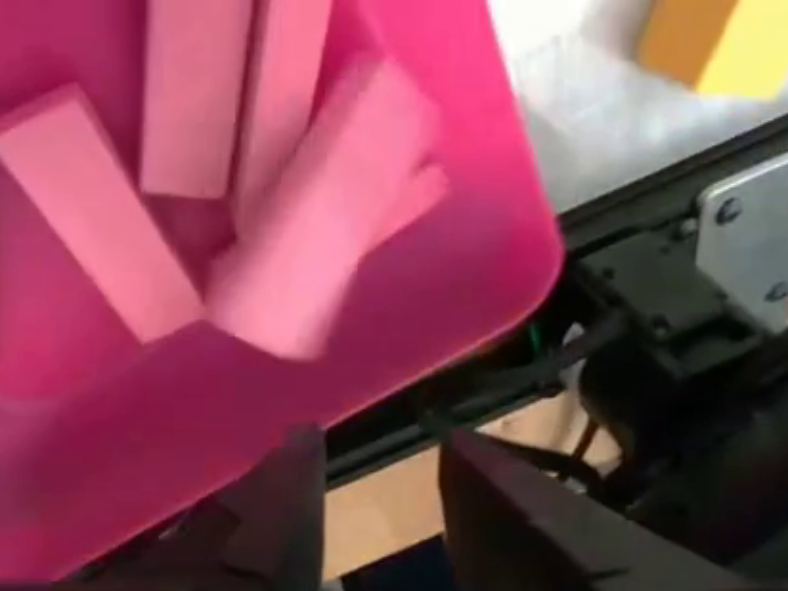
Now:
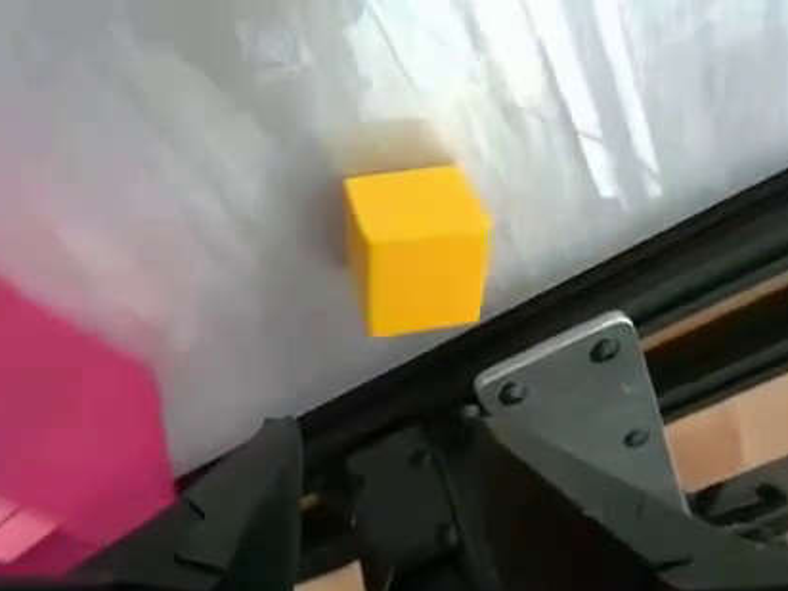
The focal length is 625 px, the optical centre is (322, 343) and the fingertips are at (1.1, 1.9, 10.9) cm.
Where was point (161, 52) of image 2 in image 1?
out of view
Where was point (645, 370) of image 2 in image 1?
out of view
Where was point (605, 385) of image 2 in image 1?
out of view
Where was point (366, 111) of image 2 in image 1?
out of view
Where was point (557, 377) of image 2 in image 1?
[765, 199]
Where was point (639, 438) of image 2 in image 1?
[780, 293]
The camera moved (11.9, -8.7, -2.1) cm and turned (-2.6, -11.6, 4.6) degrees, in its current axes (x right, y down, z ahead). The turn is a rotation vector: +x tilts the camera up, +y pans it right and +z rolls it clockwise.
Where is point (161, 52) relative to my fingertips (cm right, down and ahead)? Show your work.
Match in image 1: out of view, so can't triangulate
Depth: about 13.6 cm
Right of the camera = (x - centre x) * depth / focal length = (161 - 322) * 13.6 / 625 = -3.5 cm
Down from the camera = (y - centre y) * depth / focal length = (52 - 343) * 13.6 / 625 = -6.3 cm
From the fingertips = (right, down, depth) - fingertips = (-3.5, -6.3, 13.6) - (1.1, 1.9, 10.9) = (-4.6, -8.2, 2.7) cm
Is that point where the fingertips would close? no
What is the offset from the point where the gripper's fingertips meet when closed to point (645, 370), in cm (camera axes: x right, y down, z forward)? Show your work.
Match in image 1: out of view, so can't triangulate
Depth: about 21.1 cm
Right of the camera = (x - centre x) * depth / focal length = (645 - 322) * 21.1 / 625 = 10.9 cm
Down from the camera = (y - centre y) * depth / focal length = (370 - 343) * 21.1 / 625 = 0.9 cm
From the fingertips = (right, down, depth) - fingertips = (10.9, 0.9, 21.1) - (1.1, 1.9, 10.9) = (9.8, -1.0, 10.2) cm
Is that point where the fingertips would close? no
